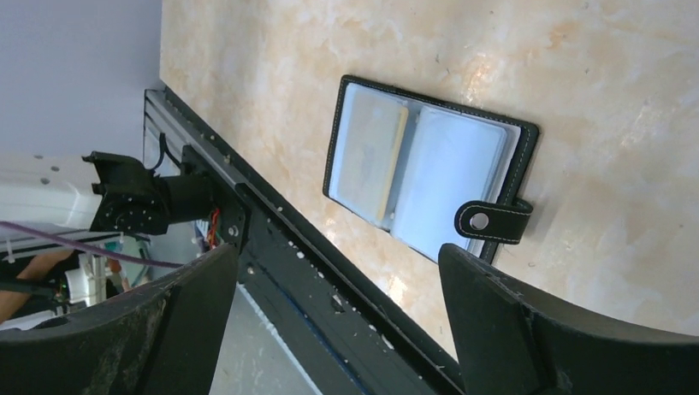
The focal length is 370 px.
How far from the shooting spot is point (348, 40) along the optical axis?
29.2cm

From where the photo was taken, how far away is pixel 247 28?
15.60 inches

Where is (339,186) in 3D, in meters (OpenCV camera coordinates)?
(-0.008, -0.009, 0.308)

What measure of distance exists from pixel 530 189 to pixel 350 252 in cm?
16.3

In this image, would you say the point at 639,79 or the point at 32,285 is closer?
the point at 639,79

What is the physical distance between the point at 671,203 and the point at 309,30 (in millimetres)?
283

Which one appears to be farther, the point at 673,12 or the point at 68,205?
the point at 68,205

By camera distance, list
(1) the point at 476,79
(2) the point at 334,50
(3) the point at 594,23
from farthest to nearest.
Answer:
(2) the point at 334,50
(1) the point at 476,79
(3) the point at 594,23

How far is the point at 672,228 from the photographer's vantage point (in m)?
0.163

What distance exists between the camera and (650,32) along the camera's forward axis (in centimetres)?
16.0

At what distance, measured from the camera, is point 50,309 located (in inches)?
48.29

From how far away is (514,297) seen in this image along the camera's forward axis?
0.090 metres

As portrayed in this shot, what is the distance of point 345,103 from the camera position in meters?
0.290

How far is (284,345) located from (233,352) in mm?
149

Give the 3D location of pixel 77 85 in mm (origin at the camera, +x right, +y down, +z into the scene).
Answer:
(-447, -185, 599)

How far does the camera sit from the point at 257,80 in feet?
1.297

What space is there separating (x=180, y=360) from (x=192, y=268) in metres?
0.026

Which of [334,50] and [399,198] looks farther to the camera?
[334,50]

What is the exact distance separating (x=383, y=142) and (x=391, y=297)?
4.81 inches

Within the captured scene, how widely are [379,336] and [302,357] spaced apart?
124mm

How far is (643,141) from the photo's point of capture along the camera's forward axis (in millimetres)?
167

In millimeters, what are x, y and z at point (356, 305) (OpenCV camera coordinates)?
(6, 96, 328)

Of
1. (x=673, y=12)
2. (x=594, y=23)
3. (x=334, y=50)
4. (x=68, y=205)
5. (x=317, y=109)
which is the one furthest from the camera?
(x=68, y=205)
